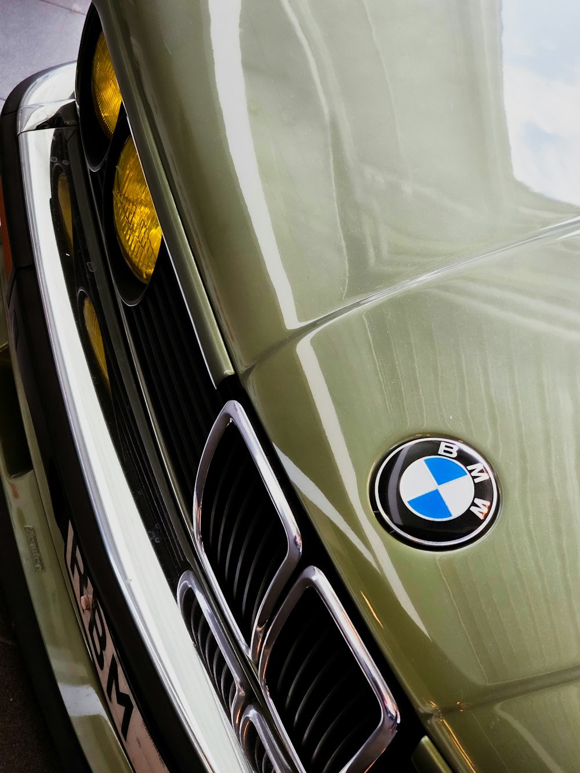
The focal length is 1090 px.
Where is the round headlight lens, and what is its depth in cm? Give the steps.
Location: (134, 214)
Opposite edges: (127, 140), (145, 282)
Size in pixels = sqrt((145 - 127)**2 + (282 - 140)**2) = 143 px
True size ~ 12.0 cm
Distance from the camera = focal length * true size / size in pixels = 1090 * 12.0 / 143 = 91.5 cm
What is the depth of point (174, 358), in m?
0.87
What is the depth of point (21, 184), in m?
1.00
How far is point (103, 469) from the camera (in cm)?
88.0
